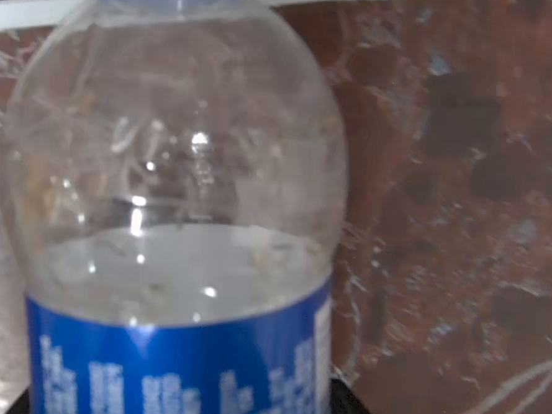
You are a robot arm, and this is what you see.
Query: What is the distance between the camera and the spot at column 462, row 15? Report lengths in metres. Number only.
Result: 0.128
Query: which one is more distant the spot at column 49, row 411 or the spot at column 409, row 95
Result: spot at column 409, row 95
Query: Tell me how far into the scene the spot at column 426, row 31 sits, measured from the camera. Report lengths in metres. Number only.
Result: 0.125
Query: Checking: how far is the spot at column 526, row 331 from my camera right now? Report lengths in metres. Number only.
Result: 0.158
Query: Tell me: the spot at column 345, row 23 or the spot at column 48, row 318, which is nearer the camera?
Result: spot at column 48, row 318
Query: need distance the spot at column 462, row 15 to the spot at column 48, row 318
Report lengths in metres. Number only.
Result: 0.128
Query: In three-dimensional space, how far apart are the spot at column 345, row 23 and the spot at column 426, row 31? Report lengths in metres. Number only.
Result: 0.024
